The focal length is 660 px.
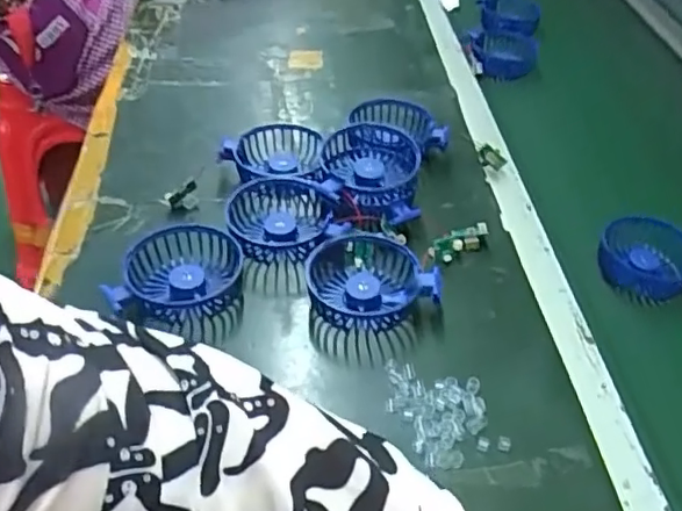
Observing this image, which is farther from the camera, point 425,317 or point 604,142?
point 604,142

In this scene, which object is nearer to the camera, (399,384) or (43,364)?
(43,364)

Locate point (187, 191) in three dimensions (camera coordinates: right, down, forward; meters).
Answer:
(-0.137, -0.057, 0.603)

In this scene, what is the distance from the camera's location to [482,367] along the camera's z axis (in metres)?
0.484

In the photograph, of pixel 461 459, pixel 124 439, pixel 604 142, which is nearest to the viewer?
pixel 124 439

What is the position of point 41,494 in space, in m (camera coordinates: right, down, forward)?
(-0.082, 0.066, 0.184)

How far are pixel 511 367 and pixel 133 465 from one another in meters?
0.339

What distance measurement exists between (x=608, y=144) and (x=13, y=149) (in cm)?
106.3

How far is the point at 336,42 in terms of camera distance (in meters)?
0.881

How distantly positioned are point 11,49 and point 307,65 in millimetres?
534

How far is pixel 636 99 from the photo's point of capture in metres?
0.984

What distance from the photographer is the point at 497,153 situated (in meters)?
0.656

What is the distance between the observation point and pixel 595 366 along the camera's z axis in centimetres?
49.2

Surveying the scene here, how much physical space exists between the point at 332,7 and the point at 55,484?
0.854 metres

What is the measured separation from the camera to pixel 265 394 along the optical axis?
24.4cm

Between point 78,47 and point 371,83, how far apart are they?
53.1 cm

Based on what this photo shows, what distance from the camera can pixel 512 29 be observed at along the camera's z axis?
36.50 inches

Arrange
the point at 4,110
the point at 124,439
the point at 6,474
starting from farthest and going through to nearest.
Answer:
the point at 4,110 → the point at 124,439 → the point at 6,474

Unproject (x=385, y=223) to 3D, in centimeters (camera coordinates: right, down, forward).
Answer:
(3.8, -2.7, 56.5)

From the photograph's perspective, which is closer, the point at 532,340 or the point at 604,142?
the point at 532,340

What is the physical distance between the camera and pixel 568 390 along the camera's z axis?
46.8cm

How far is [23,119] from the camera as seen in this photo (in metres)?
1.199

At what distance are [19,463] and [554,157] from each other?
3.386ft
